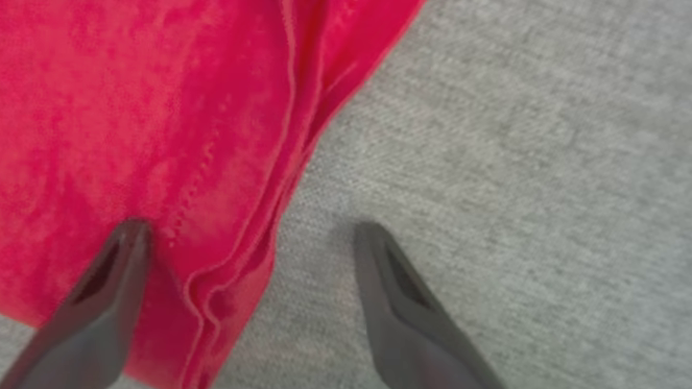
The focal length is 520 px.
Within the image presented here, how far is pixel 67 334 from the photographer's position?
0.224 feet

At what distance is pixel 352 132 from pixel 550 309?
0.049 metres

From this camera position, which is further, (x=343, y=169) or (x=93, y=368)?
(x=343, y=169)

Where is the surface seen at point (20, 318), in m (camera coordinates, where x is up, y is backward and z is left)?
(-0.026, -0.095, 0.067)

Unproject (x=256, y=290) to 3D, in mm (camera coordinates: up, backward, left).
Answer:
(-18, -97, 17)

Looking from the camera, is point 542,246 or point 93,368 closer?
point 93,368

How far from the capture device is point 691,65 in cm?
9.6

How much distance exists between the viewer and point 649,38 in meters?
0.095

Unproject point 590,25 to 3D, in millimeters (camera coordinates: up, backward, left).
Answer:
(28, -93, -39)

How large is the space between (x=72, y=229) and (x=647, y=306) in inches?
4.22

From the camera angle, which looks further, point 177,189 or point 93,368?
point 177,189

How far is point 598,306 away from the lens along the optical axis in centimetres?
10.4

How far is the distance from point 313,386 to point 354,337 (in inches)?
0.54

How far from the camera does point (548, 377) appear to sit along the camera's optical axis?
0.347ft

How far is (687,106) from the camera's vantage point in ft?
0.319

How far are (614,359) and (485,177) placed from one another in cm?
4.2

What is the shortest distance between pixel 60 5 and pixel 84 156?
0.028m

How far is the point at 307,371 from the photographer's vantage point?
0.104 m

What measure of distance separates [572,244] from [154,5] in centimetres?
8.5

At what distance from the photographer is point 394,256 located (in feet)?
0.306

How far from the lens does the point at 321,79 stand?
8.8 centimetres
